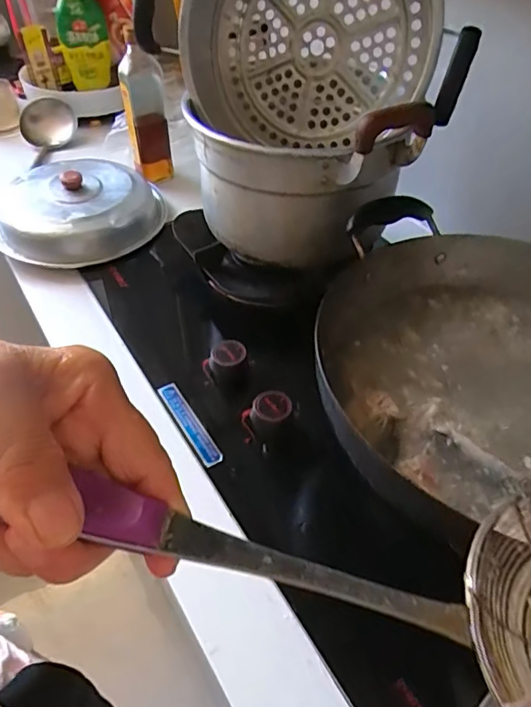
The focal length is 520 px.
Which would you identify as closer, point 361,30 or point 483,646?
point 483,646

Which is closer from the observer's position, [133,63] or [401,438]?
[401,438]

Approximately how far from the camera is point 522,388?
1.499ft

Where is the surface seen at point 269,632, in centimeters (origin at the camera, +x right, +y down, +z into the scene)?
(0.3, 23.3, 43.4)

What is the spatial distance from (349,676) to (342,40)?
26.11 inches

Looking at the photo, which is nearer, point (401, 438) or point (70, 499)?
point (70, 499)

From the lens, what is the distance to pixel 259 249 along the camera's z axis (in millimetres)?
629

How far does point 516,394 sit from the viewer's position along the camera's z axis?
453 millimetres

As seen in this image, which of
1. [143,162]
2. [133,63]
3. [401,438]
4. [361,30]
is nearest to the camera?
[401,438]

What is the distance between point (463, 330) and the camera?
50.7 centimetres

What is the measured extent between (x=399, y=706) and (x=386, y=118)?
19.28 inches

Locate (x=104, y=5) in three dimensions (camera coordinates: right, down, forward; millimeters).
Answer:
(-319, -685, 1020)

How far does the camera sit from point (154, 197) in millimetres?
880

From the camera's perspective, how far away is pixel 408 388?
45.5cm

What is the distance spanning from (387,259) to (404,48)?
0.277 metres

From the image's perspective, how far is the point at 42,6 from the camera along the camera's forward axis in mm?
1094

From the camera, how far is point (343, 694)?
0.407 metres

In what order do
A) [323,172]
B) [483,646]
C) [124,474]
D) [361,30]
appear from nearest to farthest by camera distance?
1. [124,474]
2. [483,646]
3. [323,172]
4. [361,30]

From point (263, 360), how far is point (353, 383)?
0.189 metres

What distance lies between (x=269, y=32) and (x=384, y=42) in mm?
143

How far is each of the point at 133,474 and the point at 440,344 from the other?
1.212ft

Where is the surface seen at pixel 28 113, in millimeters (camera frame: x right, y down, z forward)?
(-477, -481, 1032)

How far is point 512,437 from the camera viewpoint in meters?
0.423
